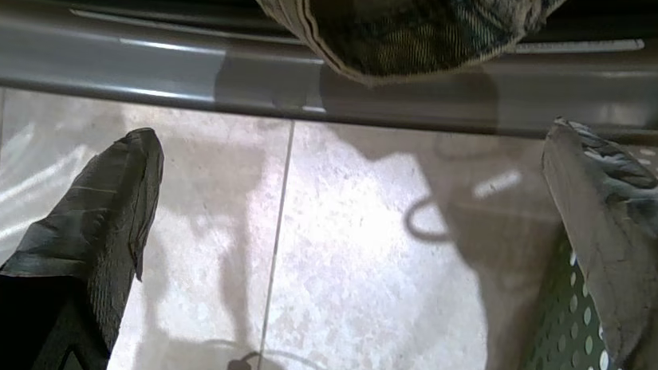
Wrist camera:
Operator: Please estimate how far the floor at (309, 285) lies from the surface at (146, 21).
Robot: 0.405 meters
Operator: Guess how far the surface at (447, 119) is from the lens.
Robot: 0.246 meters
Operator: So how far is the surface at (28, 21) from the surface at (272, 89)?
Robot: 0.116 meters
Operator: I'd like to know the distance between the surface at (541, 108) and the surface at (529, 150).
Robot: 0.351 meters
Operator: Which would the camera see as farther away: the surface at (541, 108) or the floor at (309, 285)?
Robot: the floor at (309, 285)
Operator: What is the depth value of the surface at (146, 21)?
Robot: 0.228 meters
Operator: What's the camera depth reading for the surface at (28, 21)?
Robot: 0.226 meters
